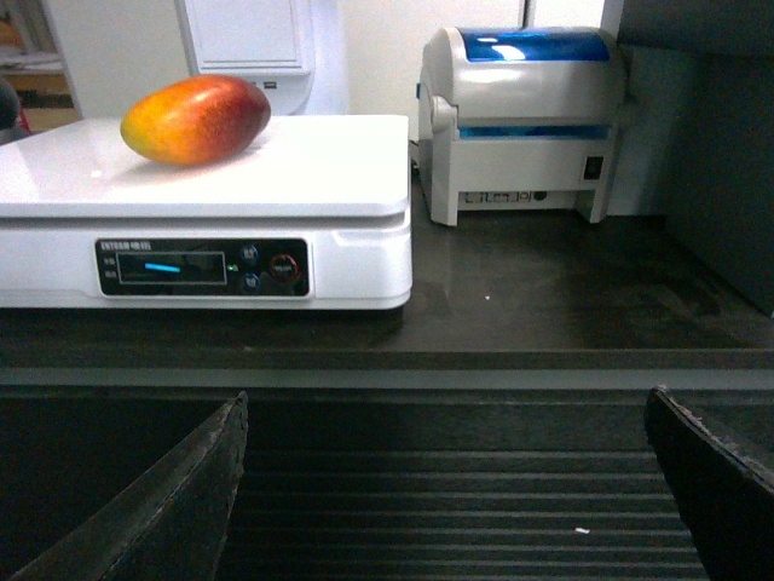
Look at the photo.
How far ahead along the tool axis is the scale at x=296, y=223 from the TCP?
20.4 centimeters
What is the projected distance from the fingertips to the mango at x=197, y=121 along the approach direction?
26.7 centimeters
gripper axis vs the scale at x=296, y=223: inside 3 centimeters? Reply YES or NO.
NO
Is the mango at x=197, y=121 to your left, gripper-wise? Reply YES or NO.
YES
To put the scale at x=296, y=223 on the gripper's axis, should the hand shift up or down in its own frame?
down
